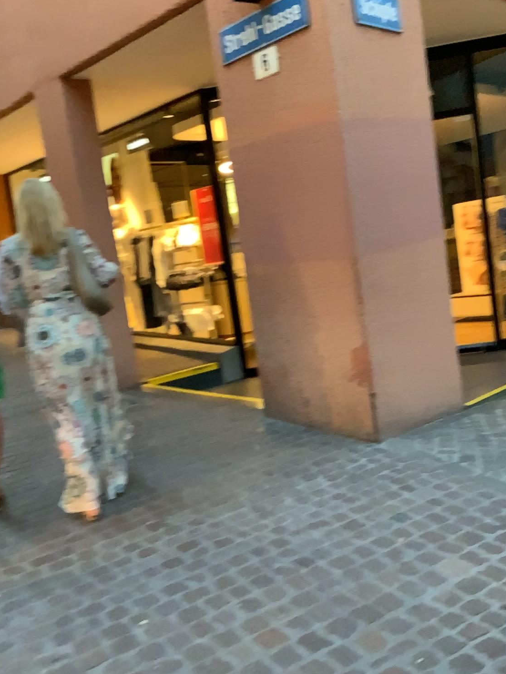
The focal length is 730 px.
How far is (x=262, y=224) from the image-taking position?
445 cm

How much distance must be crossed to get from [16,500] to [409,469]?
6.65ft

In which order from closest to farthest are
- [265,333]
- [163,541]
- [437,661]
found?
[437,661] < [163,541] < [265,333]

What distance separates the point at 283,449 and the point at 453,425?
1.07 m

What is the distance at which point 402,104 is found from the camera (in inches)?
176

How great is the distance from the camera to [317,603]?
2495 mm

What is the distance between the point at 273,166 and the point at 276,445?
165 centimetres

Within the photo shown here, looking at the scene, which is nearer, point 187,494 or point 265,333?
point 187,494

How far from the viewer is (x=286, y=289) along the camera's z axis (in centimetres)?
441

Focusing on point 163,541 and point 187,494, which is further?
point 187,494

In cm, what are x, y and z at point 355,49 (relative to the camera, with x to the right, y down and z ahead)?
(60, -170, 427)

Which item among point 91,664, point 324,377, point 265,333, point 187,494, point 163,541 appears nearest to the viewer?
point 91,664

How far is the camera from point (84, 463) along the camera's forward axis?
11.6 ft

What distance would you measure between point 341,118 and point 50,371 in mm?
2115

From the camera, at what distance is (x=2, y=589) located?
2.92 meters

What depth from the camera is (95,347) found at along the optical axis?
3675 millimetres

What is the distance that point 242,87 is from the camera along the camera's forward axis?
436 centimetres

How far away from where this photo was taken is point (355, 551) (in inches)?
111

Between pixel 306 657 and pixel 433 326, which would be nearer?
pixel 306 657

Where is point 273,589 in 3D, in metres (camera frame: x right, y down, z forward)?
(0.07, 0.91, 2.63)

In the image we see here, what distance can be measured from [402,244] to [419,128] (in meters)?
0.76

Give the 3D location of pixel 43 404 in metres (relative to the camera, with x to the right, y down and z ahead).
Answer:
(-1.05, 0.34, 3.73)

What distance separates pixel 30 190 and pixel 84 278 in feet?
1.63
